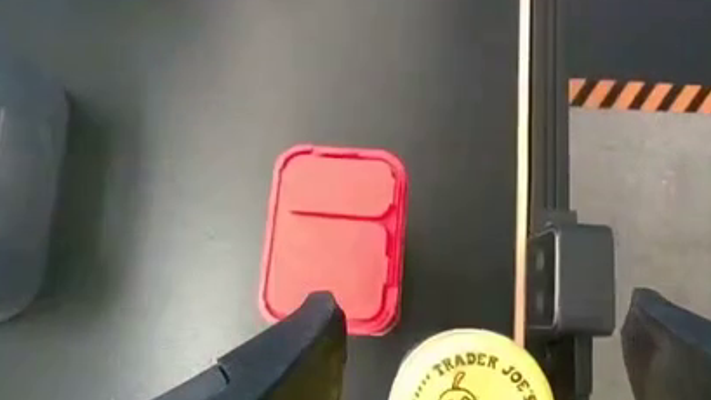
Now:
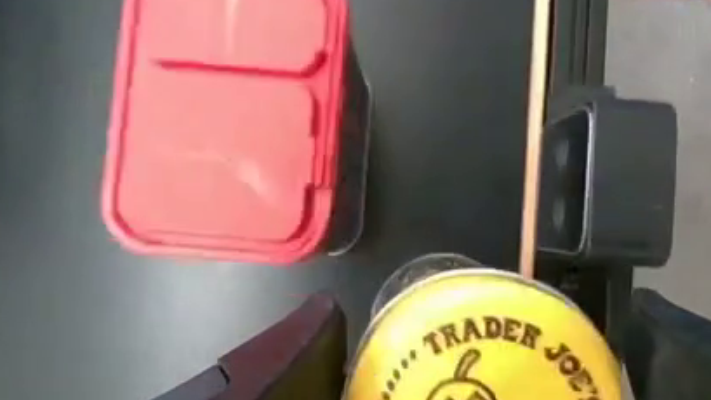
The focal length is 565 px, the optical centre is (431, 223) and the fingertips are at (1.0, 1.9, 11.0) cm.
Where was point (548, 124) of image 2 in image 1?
[530, 237]
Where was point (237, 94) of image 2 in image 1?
[341, 230]
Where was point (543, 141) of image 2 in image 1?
[527, 249]
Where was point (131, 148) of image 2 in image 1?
[275, 263]
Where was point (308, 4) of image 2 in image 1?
[384, 177]
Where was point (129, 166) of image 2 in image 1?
[274, 274]
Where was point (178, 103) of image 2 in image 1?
[305, 236]
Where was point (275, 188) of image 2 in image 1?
[365, 287]
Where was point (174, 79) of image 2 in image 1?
[303, 222]
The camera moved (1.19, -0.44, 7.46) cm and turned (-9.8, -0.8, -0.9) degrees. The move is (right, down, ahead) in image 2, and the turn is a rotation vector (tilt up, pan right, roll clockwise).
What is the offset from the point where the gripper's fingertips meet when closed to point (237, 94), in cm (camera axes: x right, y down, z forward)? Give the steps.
Same point in image 1: (341, 230)
Lens distortion: small
Without the rotation = (341, 230) rotated by (9.8, 0.8, 0.9) degrees = (349, 131)
Shift in x = 349 − 237 = 112 px
Pixels from centre = 349 − 431 = -82 px
Depth = (focal length × move right − pixels from centre × move ahead) / shift = (565 × 1.19 − (-82) × 7.46) / 112 = (672.35 − (-611.72)) / 112 = 1284.07 / 112 = 11.5 cm
Right of the camera = (x − centre x) × depth / focal length = (237 − 431) × 11.5 / 565 = -3.9 cm
Down from the camera = (y − centre y) × depth / focal length = (94 − 223) × 11.5 / 565 = -2.6 cm
From the fingertips = (right, down, depth) − fingertips = (-3.9, -2.6, 11.5) − (1.0, 1.9, 11.0) = (-4.9, -4.5, 0.5) cm
Between the fingers? no
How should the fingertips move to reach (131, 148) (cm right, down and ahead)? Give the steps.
Same point in image 1: (275, 263)
Lens distortion: small
Without the rotation = (275, 263) rotated by (9.8, 0.8, 0.9) degrees = (283, 164)
Shift in x = 283 − 131 = 152 px
Pixels from centre = 283 − 431 = -148 px
Depth = (focal length × move right − pixels from centre × move ahead) / shift = (565 × 1.19 − (-148) × 7.46) / 152 = (672.35 − (-1104.08)) / 152 = 1776.43 / 152 = 11.7 cm
Right of the camera = (x − centre x) × depth / focal length = (131 − 431) × 11.7 / 565 = -6.2 cm
Down from the camera = (y − centre y) × depth / focal length = (148 − 223) × 11.7 / 565 = -1.6 cm
From the fingertips = (right, down, depth) − fingertips = (-6.2, -1.6, 11.7) − (1.0, 1.9, 11.0) = (-7.2, -3.5, 0.7) cm
Between the fingers? no
